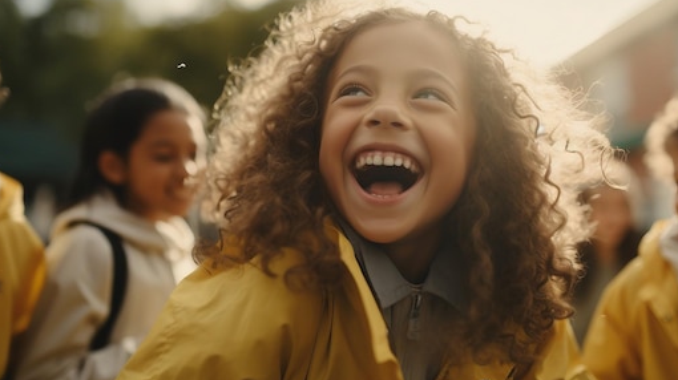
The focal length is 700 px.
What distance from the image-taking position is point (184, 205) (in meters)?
3.08

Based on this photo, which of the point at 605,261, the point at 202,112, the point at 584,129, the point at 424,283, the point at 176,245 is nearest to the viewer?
the point at 424,283

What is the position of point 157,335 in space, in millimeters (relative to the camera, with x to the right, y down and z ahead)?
(-445, 358, 1735)

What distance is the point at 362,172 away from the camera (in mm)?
1963

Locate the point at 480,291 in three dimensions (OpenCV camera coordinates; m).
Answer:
(0.40, 0.29, 1.95)

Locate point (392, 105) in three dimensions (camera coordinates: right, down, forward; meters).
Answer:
(0.15, -0.23, 1.89)

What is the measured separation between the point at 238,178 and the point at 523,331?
98cm

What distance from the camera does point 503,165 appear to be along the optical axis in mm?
2125

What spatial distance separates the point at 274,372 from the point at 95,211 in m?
1.36

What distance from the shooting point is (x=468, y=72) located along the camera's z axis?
2.11 meters

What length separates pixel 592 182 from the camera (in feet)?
8.11

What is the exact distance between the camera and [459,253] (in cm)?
210

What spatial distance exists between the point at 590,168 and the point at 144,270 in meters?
1.68

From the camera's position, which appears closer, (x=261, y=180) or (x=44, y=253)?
(x=261, y=180)

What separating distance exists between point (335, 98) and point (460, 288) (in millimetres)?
662

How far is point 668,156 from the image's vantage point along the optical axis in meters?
2.79

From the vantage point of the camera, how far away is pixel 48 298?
8.18 feet

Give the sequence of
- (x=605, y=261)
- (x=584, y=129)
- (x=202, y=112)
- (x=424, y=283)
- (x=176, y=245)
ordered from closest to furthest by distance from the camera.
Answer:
(x=424, y=283) → (x=584, y=129) → (x=176, y=245) → (x=202, y=112) → (x=605, y=261)

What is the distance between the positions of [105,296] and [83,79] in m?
15.0

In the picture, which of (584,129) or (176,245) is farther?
(176,245)

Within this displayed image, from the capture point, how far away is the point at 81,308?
2475 mm

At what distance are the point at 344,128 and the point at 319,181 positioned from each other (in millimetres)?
231

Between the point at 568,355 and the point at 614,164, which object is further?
the point at 614,164
